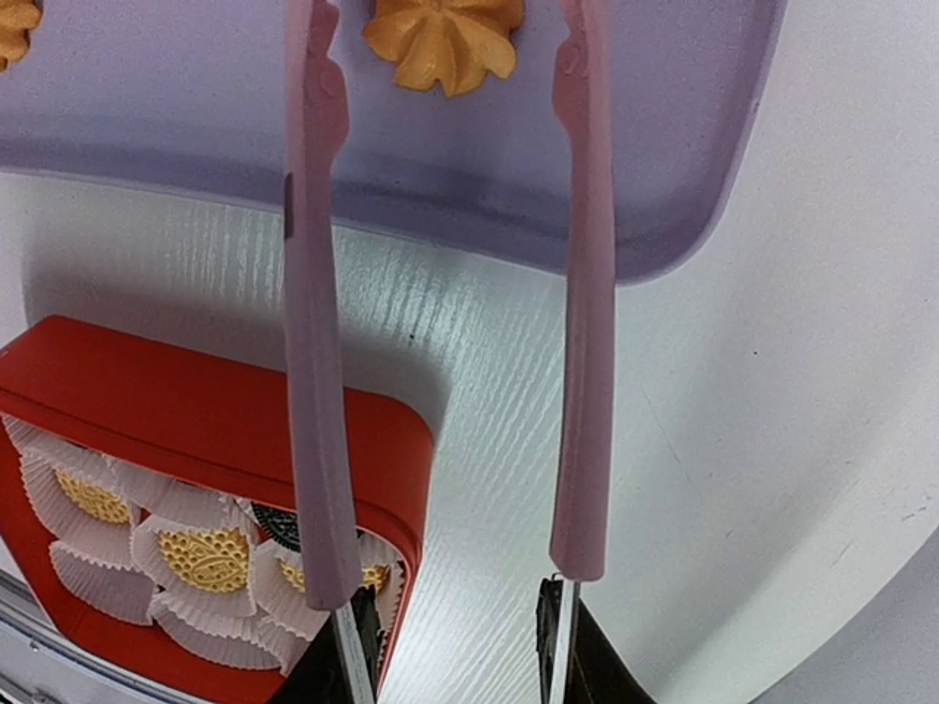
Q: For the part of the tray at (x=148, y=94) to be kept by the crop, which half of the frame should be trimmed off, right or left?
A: right
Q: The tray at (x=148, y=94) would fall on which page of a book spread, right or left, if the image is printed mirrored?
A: right
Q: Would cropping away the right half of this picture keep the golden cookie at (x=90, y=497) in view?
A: yes
